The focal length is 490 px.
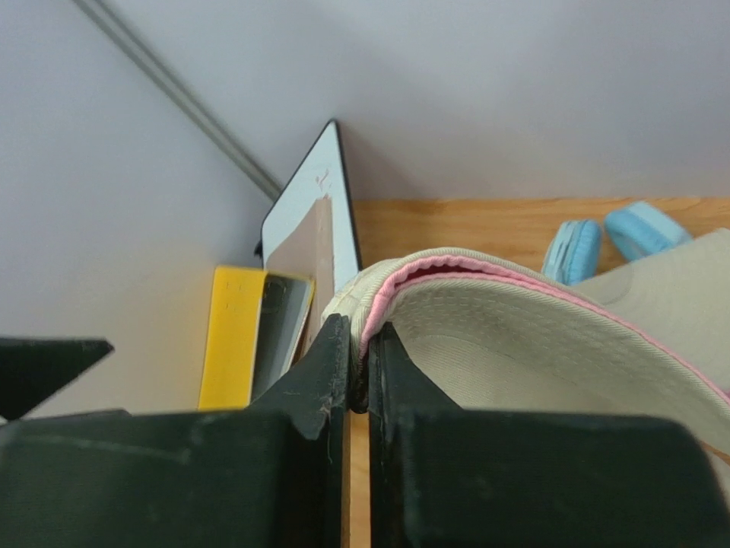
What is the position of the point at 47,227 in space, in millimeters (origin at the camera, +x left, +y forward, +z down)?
(436, 667, -63)

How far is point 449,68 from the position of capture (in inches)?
22.80

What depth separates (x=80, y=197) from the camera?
700 mm

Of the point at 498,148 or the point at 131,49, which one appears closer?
the point at 498,148

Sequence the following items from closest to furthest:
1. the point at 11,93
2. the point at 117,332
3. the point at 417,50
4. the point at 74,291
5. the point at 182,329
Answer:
the point at 417,50
the point at 11,93
the point at 74,291
the point at 117,332
the point at 182,329

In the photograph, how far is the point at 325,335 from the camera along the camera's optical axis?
0.406 ft

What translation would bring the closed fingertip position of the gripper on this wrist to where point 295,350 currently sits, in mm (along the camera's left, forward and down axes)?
(92, 500, 84)

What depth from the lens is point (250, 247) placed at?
96.5cm

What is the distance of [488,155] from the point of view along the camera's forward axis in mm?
694

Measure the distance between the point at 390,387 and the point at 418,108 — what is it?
24.40 inches

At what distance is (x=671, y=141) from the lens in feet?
1.845

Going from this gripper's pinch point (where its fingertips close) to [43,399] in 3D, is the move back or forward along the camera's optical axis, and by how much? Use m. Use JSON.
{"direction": "forward", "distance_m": 0.179}

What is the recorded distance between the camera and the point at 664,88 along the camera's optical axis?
506 mm

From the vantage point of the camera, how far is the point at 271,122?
80.1cm

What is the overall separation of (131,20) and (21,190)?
28.5cm

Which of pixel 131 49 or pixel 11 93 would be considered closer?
pixel 11 93

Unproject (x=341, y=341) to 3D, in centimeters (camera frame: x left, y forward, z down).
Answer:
(0.6, 12.0, 1.7)

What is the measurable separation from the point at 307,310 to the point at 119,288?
31.9 cm

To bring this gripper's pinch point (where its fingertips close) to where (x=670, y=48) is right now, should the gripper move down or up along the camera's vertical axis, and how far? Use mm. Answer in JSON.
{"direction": "up", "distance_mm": 234}

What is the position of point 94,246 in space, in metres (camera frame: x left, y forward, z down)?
(0.400, 0.721, -0.041)

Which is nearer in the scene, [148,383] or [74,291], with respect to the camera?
[74,291]

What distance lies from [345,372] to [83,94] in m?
0.763

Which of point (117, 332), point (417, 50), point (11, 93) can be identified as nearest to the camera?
point (417, 50)

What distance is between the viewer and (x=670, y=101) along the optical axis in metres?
0.516

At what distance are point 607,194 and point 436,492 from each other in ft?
2.419

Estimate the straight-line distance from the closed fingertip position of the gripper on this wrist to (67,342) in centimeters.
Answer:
26.7

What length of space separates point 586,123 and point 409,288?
0.549 meters
